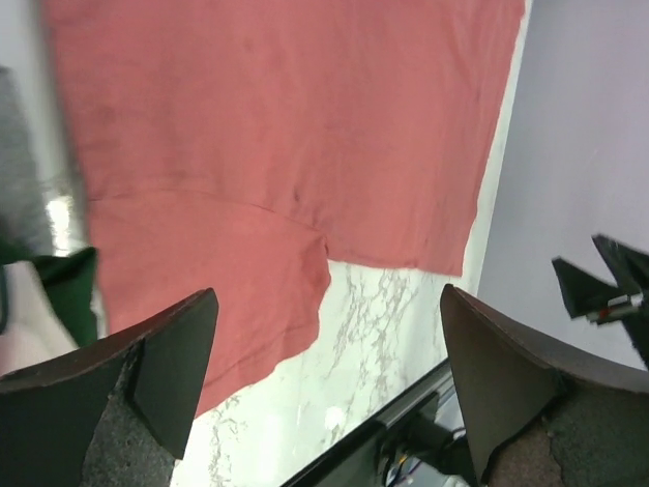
From where the picture was taken, pixel x=183, y=72 is about 23.6 centimetres away.
Pixel x=430, y=82 lies at roughly 46.4 centimetres from the camera.
Between pixel x=609, y=41 and pixel x=439, y=173, the object deeper in the scene is pixel x=609, y=41.
Of pixel x=428, y=211 and pixel x=295, y=257, the one sitting further away is pixel x=428, y=211.
The image puts pixel x=152, y=353 at a depth of 9.6 centimetres.
Pixel x=183, y=72 lies at a distance from pixel x=428, y=211 of about 37.6 centimetres.
